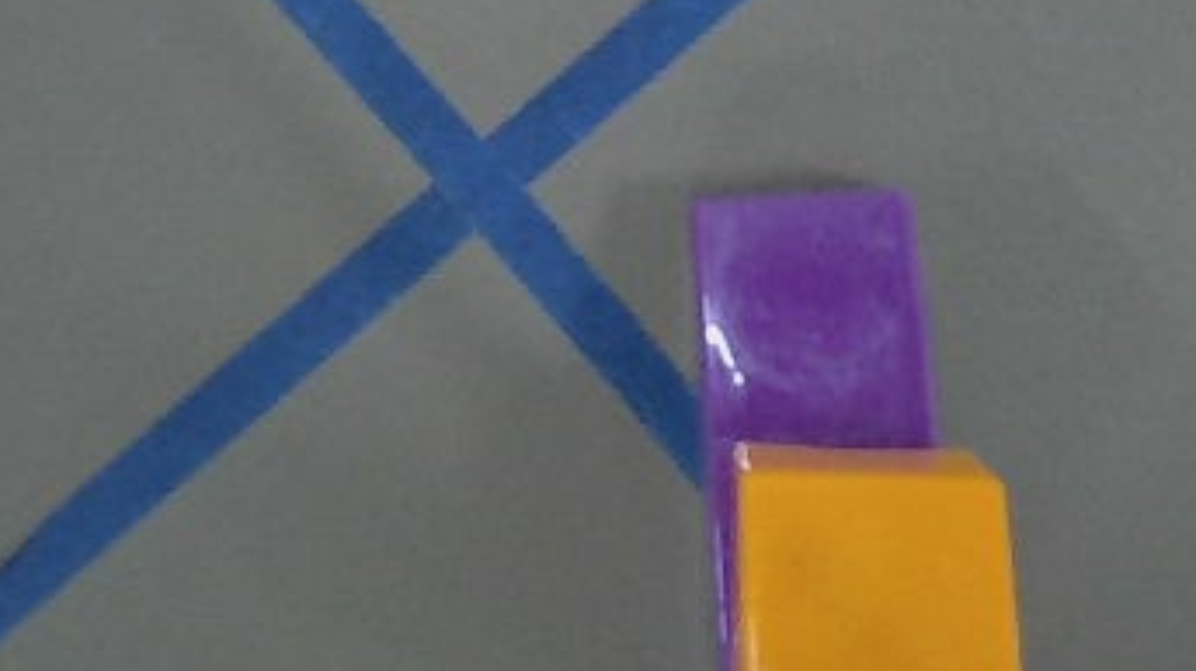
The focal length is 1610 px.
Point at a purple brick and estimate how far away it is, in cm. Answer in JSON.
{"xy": [808, 311], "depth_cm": 21.5}
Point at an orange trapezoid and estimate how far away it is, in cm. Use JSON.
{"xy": [877, 655], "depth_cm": 17.1}
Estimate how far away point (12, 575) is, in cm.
25.0
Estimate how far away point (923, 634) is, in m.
0.17
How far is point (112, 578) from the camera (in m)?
0.25
